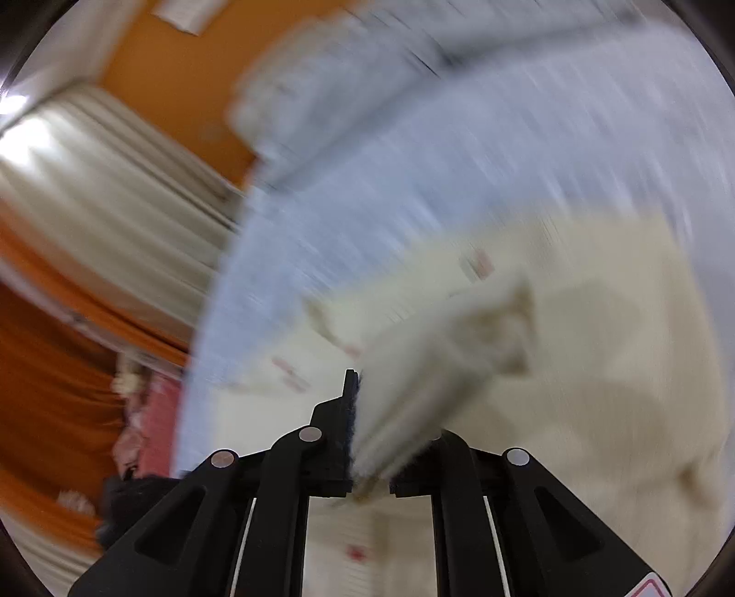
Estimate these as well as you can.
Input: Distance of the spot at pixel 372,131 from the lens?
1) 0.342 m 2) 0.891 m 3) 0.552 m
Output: 3)
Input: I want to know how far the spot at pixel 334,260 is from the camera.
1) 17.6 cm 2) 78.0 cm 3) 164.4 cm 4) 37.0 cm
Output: 4)
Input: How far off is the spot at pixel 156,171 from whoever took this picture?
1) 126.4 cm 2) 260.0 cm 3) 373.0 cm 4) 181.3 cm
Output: 1)
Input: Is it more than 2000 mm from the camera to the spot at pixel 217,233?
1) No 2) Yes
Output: 1)
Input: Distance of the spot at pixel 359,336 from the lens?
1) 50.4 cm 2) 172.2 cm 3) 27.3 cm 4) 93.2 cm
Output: 3)
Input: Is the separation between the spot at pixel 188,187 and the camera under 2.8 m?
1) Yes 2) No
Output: 1)
